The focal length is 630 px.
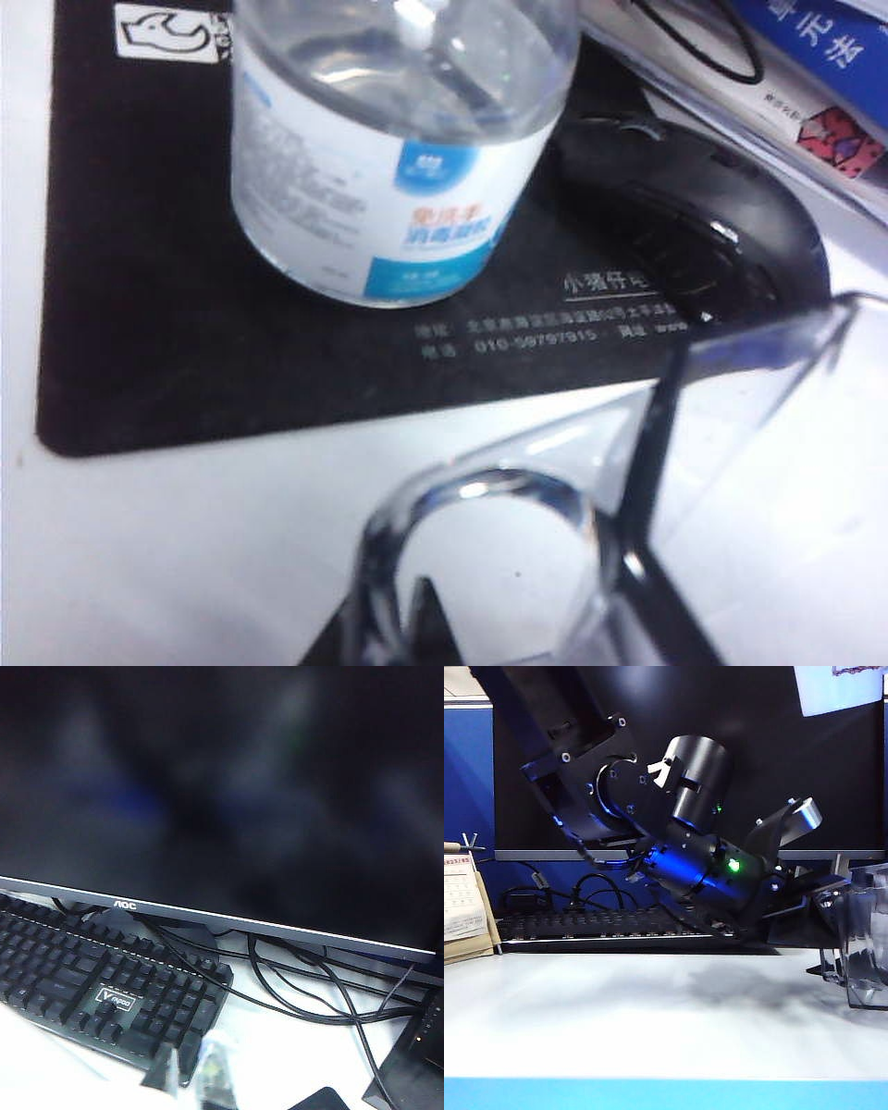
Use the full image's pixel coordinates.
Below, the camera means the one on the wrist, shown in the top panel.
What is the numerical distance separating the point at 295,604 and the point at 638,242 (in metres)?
0.164

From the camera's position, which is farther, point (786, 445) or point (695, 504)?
point (786, 445)

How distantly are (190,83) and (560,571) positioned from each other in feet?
0.645

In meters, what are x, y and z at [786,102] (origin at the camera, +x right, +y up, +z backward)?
(0.162, 0.113, -0.308)

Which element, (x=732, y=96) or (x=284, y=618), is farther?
(x=732, y=96)

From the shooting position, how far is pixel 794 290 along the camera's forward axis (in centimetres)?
21.9

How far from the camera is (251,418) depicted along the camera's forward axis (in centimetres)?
15.5

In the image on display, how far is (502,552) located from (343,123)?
0.107 metres

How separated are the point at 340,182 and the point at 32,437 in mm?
88

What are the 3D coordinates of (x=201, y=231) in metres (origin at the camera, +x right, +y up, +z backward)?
(-0.073, 0.030, -0.182)

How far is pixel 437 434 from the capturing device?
6.69 inches

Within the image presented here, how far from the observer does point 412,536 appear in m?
0.152

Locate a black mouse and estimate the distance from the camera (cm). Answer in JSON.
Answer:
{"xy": [694, 235], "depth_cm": 21.6}

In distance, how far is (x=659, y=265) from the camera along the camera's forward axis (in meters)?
0.227

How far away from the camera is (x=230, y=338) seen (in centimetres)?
16.6

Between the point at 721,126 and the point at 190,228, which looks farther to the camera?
the point at 721,126

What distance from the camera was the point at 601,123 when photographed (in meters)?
0.239

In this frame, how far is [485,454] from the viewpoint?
0.171 metres
